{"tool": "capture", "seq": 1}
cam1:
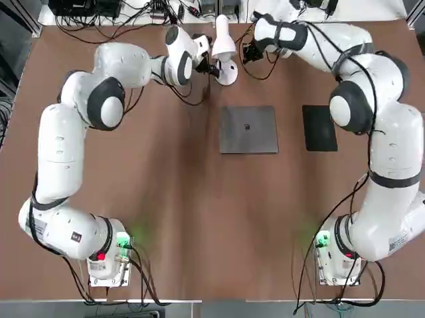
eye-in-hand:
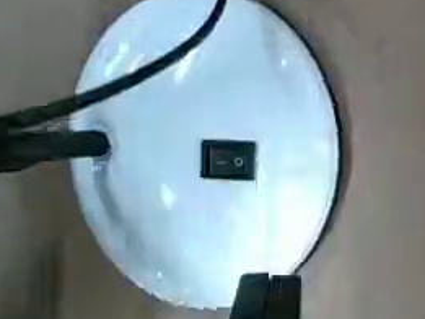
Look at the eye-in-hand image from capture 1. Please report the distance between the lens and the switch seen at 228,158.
I'd estimate 10.5 in.
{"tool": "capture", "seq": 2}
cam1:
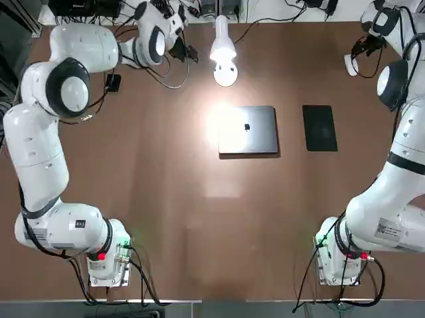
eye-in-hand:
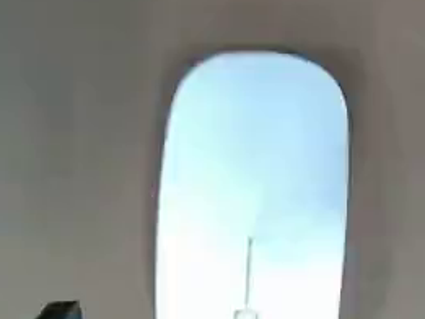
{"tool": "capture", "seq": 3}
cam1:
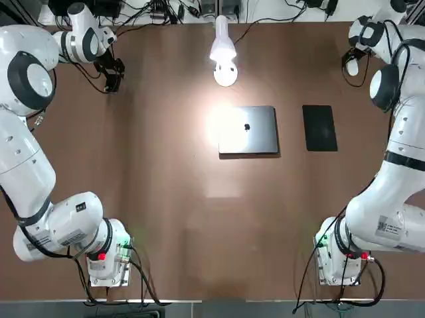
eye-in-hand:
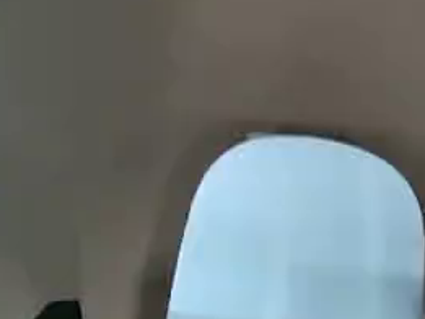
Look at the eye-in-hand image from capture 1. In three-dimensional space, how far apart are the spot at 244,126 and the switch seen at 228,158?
Approximately 0.6 in.
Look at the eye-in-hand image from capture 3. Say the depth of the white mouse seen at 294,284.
It's about 5.7 in away.
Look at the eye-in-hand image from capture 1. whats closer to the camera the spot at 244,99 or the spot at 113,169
That would be the spot at 244,99.
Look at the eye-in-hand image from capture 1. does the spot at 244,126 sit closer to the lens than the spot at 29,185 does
Yes
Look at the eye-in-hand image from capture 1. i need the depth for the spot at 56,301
Roughly 13.6 in.
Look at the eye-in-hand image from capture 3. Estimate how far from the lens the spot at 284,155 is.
Close to 5.8 in.
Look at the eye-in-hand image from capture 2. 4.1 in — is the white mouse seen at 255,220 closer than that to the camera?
No
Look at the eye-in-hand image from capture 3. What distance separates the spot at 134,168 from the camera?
It's 6.3 in away.
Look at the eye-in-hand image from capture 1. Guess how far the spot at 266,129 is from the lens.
10.0 in from the camera.
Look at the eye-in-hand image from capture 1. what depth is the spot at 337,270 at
I'd estimate 9.9 in.
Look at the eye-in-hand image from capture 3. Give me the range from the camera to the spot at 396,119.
The spot at 396,119 sits about 6.0 in away.
